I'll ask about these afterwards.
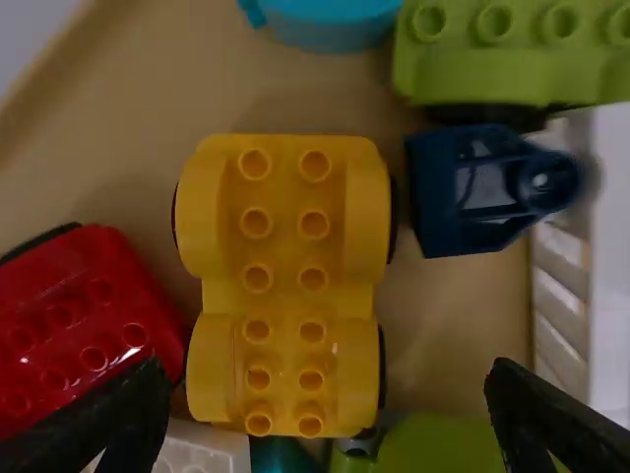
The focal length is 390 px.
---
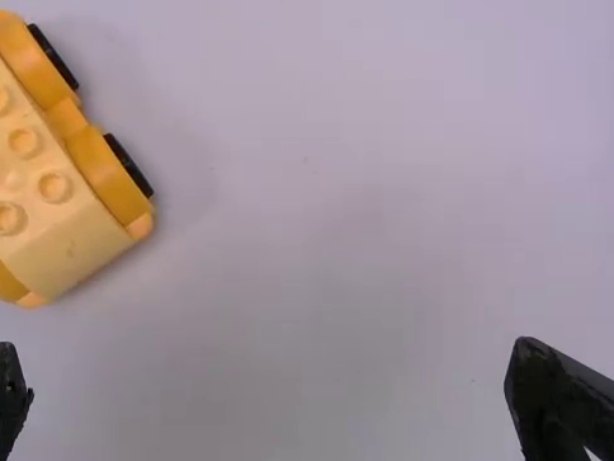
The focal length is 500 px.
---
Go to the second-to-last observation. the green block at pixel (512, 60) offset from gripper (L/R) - 1.9 inches to the right.
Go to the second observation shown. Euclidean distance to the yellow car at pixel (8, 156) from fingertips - 3.9 inches.
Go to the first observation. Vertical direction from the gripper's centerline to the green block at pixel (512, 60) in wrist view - Up.
